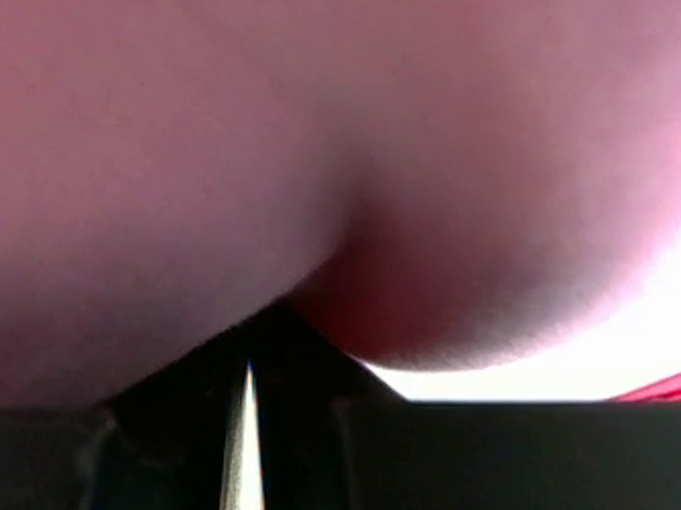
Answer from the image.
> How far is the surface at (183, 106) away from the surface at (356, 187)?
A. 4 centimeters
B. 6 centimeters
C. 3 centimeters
C. 3 centimeters
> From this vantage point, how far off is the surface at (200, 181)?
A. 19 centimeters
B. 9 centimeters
B. 9 centimeters
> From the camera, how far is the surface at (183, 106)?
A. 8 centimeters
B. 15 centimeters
A. 8 centimeters
